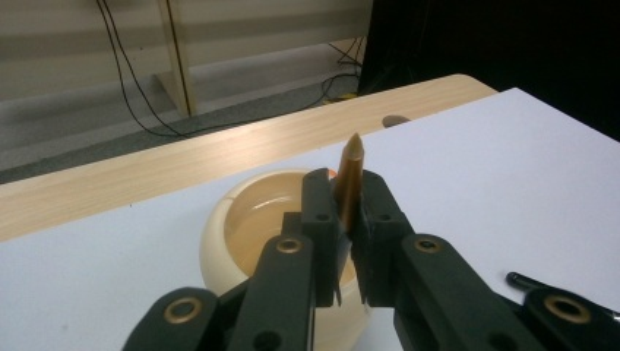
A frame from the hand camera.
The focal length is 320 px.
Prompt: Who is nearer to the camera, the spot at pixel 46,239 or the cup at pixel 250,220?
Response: The cup at pixel 250,220

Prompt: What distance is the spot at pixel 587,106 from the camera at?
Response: 89.0 cm

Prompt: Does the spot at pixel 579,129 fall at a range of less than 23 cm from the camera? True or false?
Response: False

